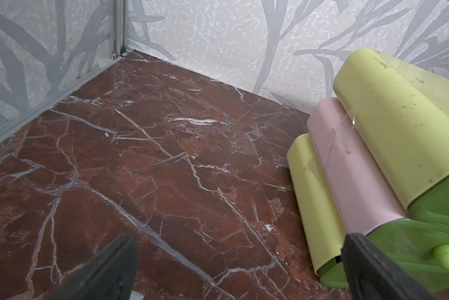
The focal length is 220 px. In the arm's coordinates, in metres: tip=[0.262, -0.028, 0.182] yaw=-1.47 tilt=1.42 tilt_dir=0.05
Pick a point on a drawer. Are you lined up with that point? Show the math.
Drawer: at (400, 131)
Where the gripper would land if lowered vertically: below the picture
Gap right in the picture ≈ 0.150 m
Gap up in the picture ≈ 0.111 m
Picture right, in the arm's axes = (cos(yaw), sin(yaw)) = (cos(-1.47), sin(-1.47)) = (0.101, -0.995)
Picture up, in the arm's axes = (-sin(yaw), cos(yaw)) = (0.995, 0.101)
Move = gap right × picture right + gap up × picture up = 0.150 × (0.101, -0.995) + 0.111 × (0.995, 0.101) = (0.126, -0.138) m
Target = tip + move = (0.262, -0.028) + (0.126, -0.138) = (0.388, -0.166) m
Length of the move = √(0.126² + (-0.138)²) = 0.187 m
Lined up (within 0.02 m)? 0.187 ≥ 0.02, so no
